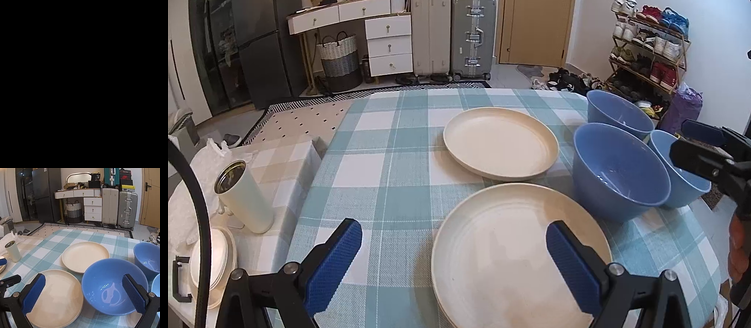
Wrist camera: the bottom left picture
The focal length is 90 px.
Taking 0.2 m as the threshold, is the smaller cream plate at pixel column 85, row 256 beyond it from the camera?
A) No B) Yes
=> B) Yes
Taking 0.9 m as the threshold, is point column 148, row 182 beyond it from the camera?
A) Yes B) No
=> A) Yes
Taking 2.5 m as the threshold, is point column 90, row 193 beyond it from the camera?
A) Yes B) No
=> B) No
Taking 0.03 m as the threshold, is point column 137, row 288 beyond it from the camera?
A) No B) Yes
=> B) Yes
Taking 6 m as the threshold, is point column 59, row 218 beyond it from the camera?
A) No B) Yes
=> A) No
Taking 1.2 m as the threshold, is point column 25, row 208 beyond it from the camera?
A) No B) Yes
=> B) Yes
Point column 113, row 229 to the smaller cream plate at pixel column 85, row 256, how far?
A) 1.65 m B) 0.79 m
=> A) 1.65 m
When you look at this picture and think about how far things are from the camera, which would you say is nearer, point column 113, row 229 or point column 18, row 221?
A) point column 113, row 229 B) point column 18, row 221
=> A) point column 113, row 229
